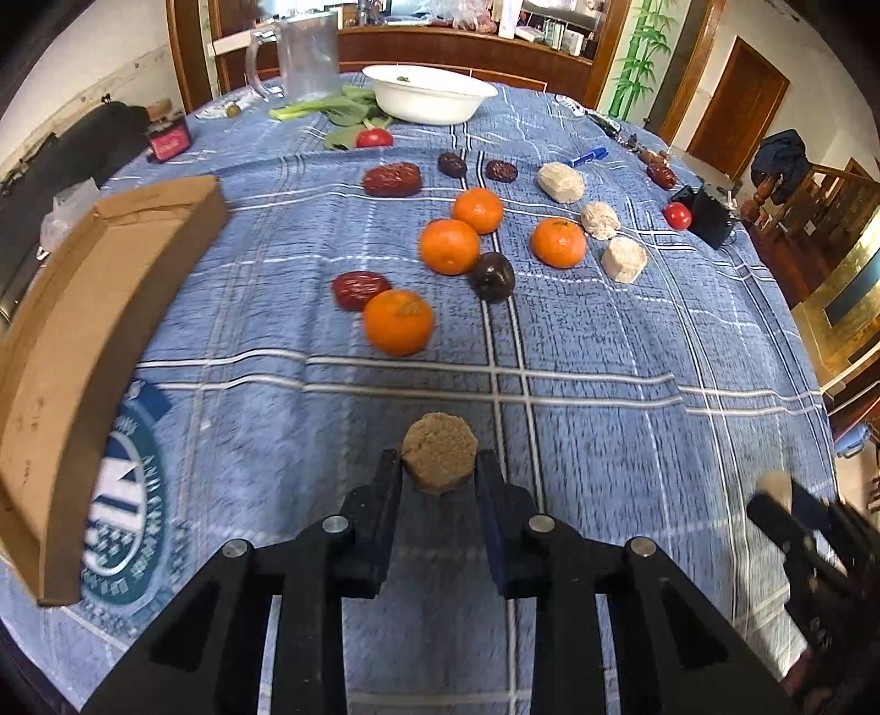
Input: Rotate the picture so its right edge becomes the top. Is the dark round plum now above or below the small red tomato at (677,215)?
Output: below
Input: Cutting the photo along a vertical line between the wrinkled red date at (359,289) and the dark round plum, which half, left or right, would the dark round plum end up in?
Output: right
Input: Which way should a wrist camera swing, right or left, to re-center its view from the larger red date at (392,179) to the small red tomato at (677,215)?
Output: right
